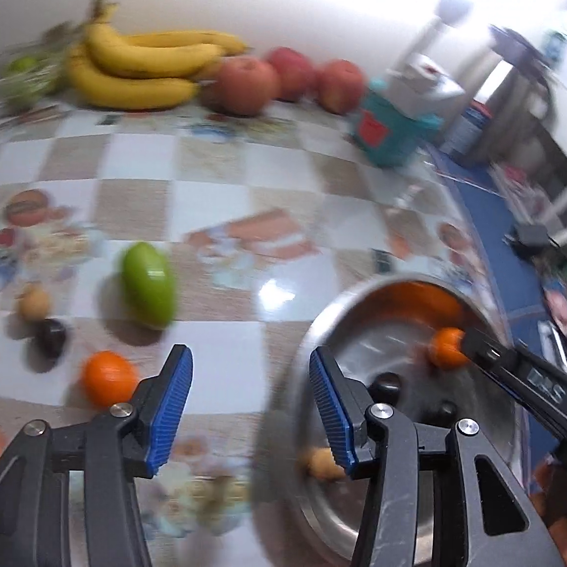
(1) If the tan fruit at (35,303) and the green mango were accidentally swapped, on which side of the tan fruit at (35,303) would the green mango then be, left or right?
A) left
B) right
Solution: A)
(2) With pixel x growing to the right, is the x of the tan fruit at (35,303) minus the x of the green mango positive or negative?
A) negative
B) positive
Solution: A)
